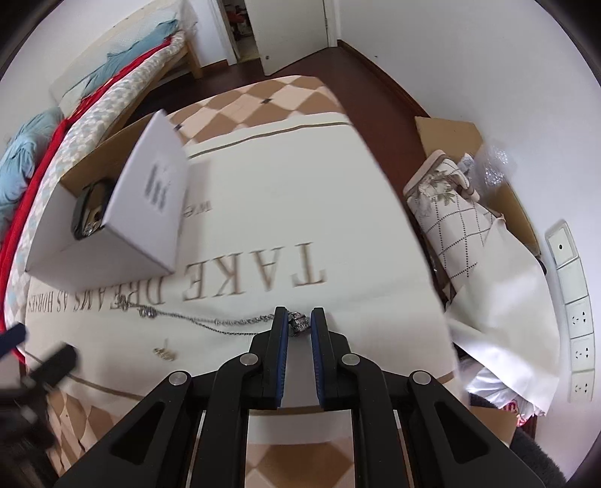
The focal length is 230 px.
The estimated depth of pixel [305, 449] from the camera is 0.10 m.
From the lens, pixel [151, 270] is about 0.14 m away.
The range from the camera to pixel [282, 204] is 0.17 m.
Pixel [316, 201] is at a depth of 0.16 m.
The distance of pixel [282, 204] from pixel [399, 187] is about 0.68 m.
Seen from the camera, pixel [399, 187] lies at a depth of 0.71 m.
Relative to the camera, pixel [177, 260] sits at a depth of 0.16 m.
